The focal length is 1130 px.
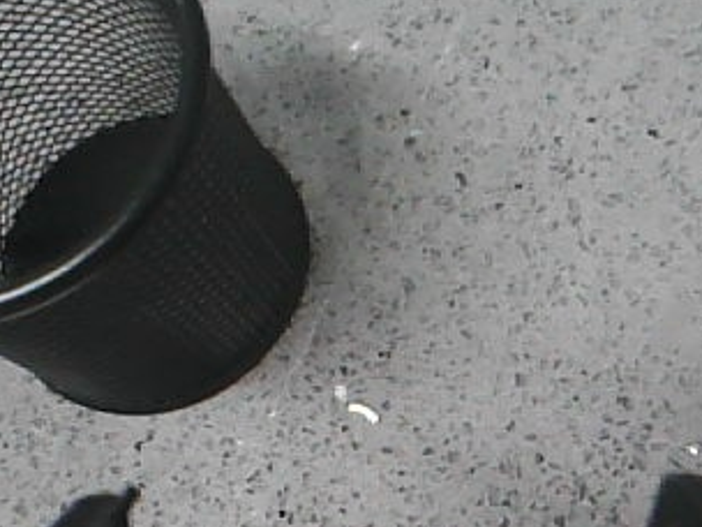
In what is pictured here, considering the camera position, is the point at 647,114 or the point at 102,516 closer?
the point at 102,516

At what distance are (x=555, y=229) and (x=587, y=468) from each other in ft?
0.193

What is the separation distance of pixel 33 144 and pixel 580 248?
141 millimetres

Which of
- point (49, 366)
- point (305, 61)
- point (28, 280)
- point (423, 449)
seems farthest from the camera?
point (305, 61)

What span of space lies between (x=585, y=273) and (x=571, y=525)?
0.060 metres

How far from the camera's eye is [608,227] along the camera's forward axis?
274mm

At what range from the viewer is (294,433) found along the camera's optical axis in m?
0.271

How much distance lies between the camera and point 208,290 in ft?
0.774

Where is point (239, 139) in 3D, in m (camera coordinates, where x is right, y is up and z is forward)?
(-0.024, 0.026, 0.239)

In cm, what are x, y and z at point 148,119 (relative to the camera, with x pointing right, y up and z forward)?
(-5.4, 3.8, 30.3)

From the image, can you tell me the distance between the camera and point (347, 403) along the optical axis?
271mm

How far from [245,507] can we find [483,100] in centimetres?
11.8

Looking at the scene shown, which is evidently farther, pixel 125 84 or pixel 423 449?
pixel 125 84

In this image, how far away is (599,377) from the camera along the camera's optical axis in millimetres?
262

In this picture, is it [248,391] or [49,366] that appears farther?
[248,391]

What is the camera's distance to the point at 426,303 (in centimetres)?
27.6

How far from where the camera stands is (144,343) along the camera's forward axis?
234 mm

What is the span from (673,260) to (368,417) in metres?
0.082

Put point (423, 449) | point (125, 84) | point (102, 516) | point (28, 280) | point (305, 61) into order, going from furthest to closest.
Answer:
point (305, 61) → point (125, 84) → point (423, 449) → point (28, 280) → point (102, 516)

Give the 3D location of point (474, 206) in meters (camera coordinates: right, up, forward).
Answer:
(0.031, 0.014, 0.283)

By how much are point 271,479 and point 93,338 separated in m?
0.068

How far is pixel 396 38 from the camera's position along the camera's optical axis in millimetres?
303

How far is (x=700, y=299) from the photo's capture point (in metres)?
0.264
